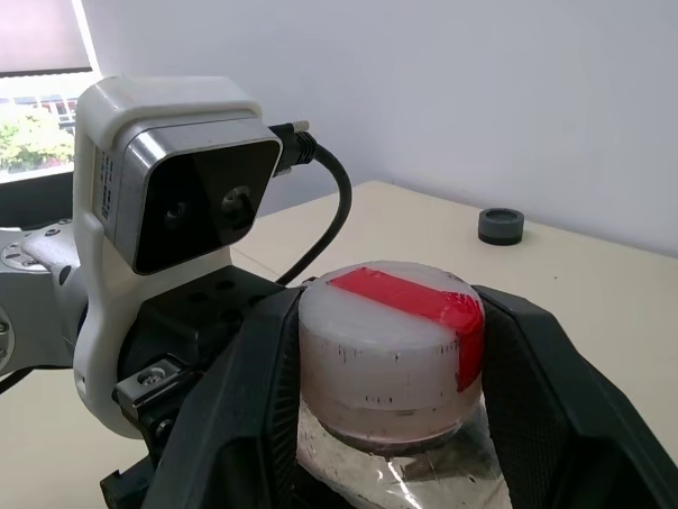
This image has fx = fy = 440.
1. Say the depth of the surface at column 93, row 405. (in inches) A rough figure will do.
The camera is 6 inches from the surface at column 93, row 405.
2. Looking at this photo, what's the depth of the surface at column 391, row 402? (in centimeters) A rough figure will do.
8 centimeters.
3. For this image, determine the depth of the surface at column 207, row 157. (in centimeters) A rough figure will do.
Roughly 11 centimeters from the viewpoint.
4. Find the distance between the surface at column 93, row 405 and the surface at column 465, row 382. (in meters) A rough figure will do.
I'd say 0.12 meters.
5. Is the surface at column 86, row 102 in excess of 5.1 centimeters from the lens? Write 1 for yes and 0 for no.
1
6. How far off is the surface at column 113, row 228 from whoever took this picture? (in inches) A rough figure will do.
Its depth is about 5 inches.
